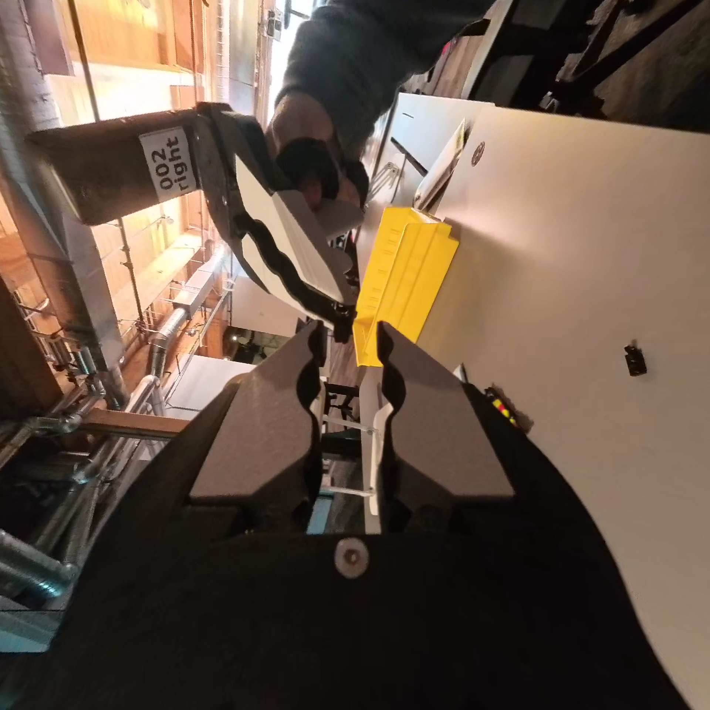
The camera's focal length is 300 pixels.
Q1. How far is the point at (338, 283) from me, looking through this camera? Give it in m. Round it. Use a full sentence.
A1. The depth of the point at (338, 283) is 0.14 meters.

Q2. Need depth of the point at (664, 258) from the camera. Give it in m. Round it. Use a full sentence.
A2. The point at (664, 258) is at a depth of 0.21 meters.

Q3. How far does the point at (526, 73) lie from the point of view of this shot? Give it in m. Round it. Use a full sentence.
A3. Seen from the camera, the point at (526, 73) lies at a depth of 0.81 meters.

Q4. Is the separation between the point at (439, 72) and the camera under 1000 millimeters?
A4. Nope.

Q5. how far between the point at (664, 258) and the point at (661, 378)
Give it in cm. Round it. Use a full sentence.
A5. Taking depth into account, the point at (664, 258) and the point at (661, 378) are 8 centimeters apart.

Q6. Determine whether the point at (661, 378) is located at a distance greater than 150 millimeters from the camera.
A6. Yep.

